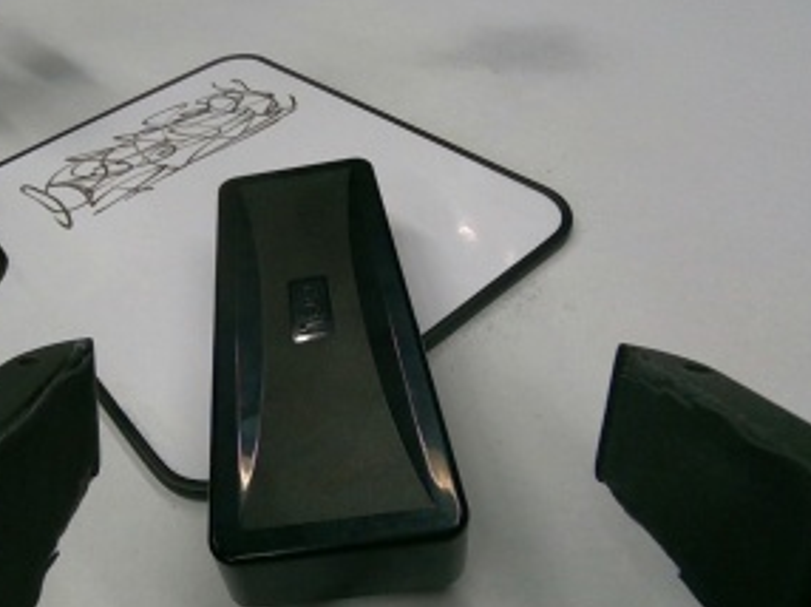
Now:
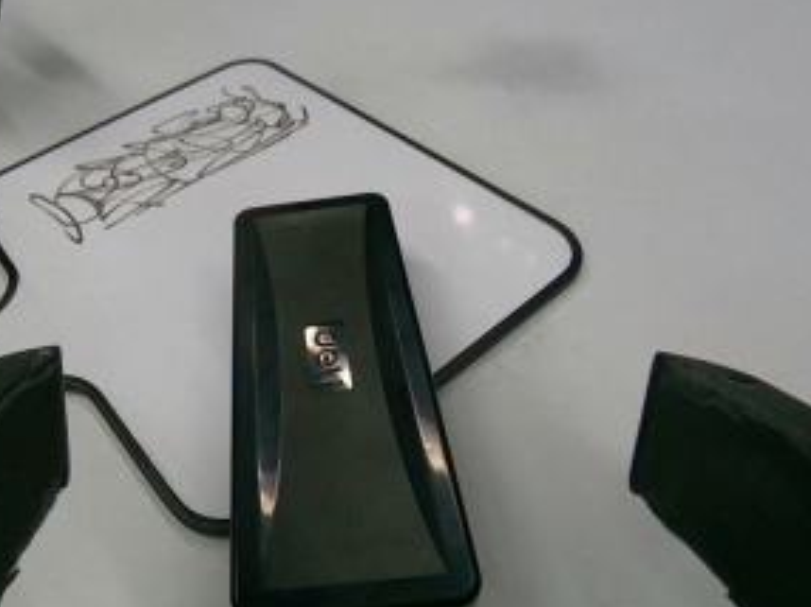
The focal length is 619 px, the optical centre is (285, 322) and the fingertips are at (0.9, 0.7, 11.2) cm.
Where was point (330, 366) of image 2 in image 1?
[313, 316]
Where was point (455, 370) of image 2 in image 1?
[445, 330]
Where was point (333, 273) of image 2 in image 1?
[316, 232]
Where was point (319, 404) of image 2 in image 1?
[301, 351]
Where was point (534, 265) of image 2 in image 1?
[523, 228]
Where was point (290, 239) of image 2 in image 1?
[274, 203]
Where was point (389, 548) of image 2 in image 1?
[372, 485]
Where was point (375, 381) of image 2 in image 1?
[358, 328]
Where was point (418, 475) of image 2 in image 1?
[402, 413]
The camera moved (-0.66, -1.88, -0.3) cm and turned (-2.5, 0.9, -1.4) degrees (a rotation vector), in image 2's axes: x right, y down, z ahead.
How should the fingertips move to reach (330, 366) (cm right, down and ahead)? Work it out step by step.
In image 1: (313, 316)
Lens distortion: small
With the camera's turn undone = (313, 316) rotated by (2.5, -0.9, 1.4) degrees = (304, 290)
Shift in y = 290 - 366 = -76 px
Pixels from centre = 290 - 322 = -32 px
Depth = (focal length * move down - pixels from centre * move ahead) / shift = (619 * (-1.88) - (-32) * (-0.3)) / (-76) = (-1163.72 - 9.6) / (-76) = -1173.32 / (-76) = 15.4 cm
Right of the camera = (x - centre x) * depth / focal length = (330 - 285) * 15.4 / 619 = 1.1 cm
Down from the camera = (y - centre y) * depth / focal length = (366 - 322) * 15.4 / 619 = 1.1 cm
From the fingertips = (right, down, depth) - fingertips = (1.1, 1.1, 15.4) - (0.9, 0.7, 11.2) = (0.2, 0.4, 4.2) cm
Between the fingers? no
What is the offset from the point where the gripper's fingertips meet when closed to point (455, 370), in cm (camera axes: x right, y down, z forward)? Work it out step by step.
In image 1: (445, 330)
Lens distortion: small
With the camera's turn undone = (445, 330) rotated by (2.5, -0.9, 1.4) degrees = (435, 307)
Shift in y = 307 - 370 = -63 px
Pixels from centre = 307 - 322 = -15 px
Depth = (focal length * move down - pixels from centre * move ahead) / shift = (619 * (-1.88) - (-15) * (-0.3)) / (-63) = (-1163.72 - 4.5) / (-63) = -1168.22 / (-63) = 18.5 cm
Right of the camera = (x - centre x) * depth / focal length = (455 - 285) * 18.5 / 619 = 5.1 cm
Down from the camera = (y - centre y) * depth / focal length = (370 - 322) * 18.5 / 619 = 1.4 cm
From the fingertips = (right, down, depth) - fingertips = (5.1, 1.4, 18.5) - (0.9, 0.7, 11.2) = (4.2, 0.7, 7.3) cm
Between the fingers? no
